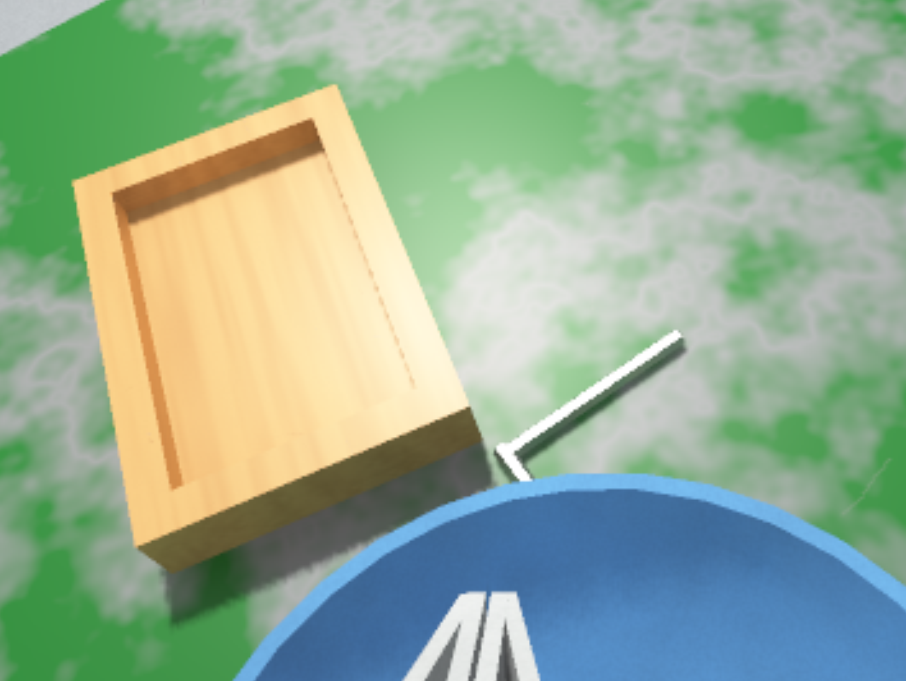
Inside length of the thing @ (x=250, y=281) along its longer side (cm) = 8.6
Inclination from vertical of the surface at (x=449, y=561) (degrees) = 31
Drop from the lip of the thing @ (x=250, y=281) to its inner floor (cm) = 0.8
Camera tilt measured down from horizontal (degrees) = 57
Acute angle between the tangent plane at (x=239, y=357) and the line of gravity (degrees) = 90
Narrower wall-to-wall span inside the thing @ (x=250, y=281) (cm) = 5.2
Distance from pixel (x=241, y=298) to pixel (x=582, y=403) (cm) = 8.4
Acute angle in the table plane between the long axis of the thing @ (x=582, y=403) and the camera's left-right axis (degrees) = 32
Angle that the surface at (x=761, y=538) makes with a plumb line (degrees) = 28
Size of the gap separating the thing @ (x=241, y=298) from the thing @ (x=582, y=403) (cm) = 0.5
